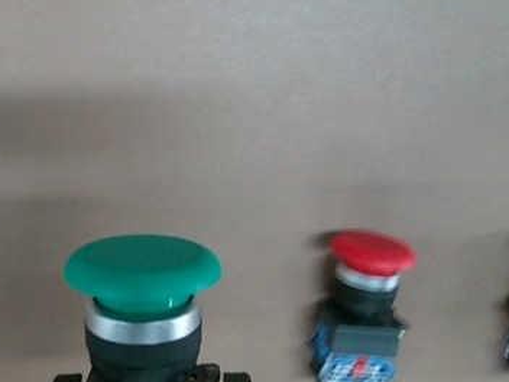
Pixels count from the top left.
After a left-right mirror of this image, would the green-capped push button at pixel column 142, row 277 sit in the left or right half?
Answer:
Right.
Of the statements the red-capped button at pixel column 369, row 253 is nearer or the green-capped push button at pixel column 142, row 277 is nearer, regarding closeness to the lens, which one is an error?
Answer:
The red-capped button is nearer.
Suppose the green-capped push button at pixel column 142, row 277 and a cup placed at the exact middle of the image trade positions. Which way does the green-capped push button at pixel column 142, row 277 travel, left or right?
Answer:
Right.
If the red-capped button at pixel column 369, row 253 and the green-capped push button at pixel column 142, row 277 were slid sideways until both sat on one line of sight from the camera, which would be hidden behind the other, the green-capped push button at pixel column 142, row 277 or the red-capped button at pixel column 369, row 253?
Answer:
The red-capped button.
